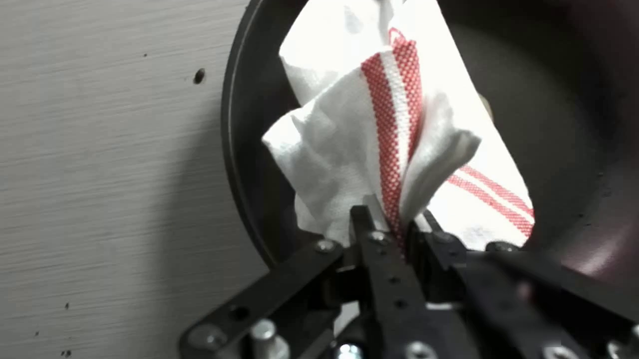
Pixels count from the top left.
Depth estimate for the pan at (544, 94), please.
About 261 millimeters from the camera.
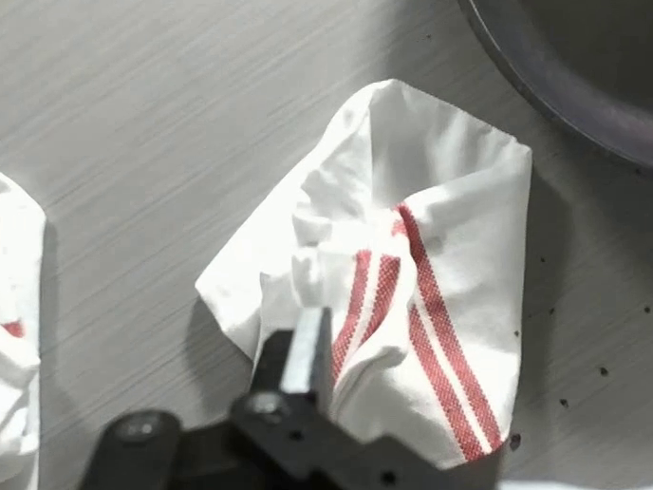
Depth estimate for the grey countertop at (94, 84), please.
About 388 millimeters from the camera.
